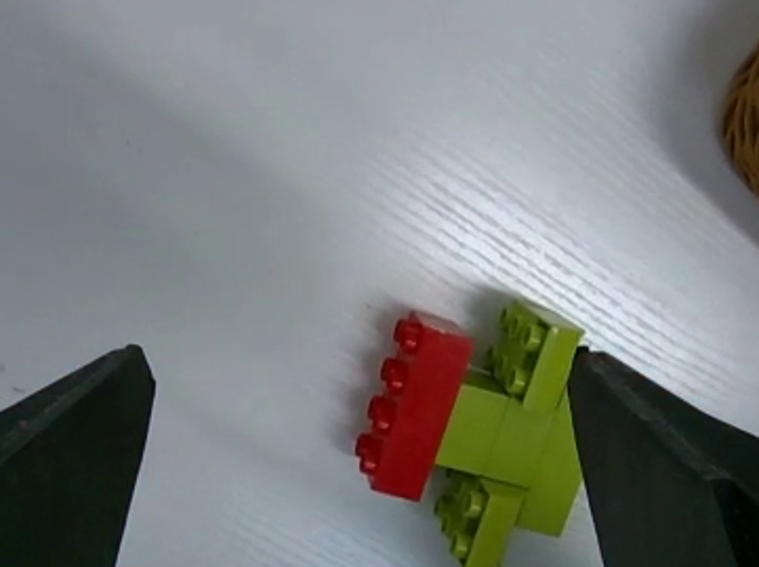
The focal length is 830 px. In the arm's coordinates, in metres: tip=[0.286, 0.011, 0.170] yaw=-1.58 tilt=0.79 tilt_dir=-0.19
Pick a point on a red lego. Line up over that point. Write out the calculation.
Red lego: at (408, 418)
Going straight down, the gripper lands at: (295, 269)
Error right in the picture ≈ 0.038 m
Error up in the picture ≈ -0.053 m
Picture right, in the arm's axes = (cos(yaw), sin(yaw)) = (cos(-1.58), sin(-1.58)) = (-0.009, -1.000)
Picture up, in the arm's axes = (-sin(yaw), cos(yaw)) = (1.000, -0.009)
Move = error right * picture right + error up * picture up = 0.038 * (-0.009, -1.000) + (-0.053) * (1.000, -0.009) = (-0.053, -0.038) m
Target = tip + move = (0.286, 0.011) + (-0.053, -0.038) = (0.233, -0.027) m
Length of the move = sqrt((-0.053)^2 + (-0.038)^2) = 0.065 m
Already lined up (within 0.02 m)? 0.065 >= 0.02, so no
